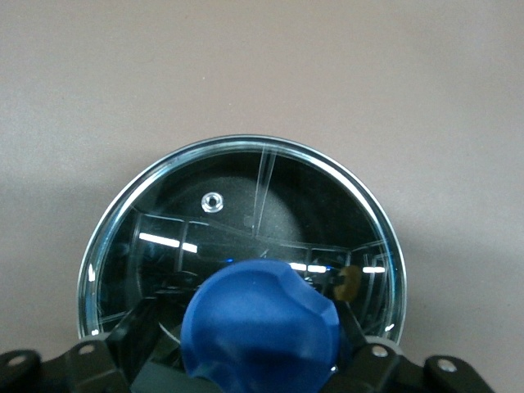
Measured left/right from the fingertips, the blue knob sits 0.009 m to the right.
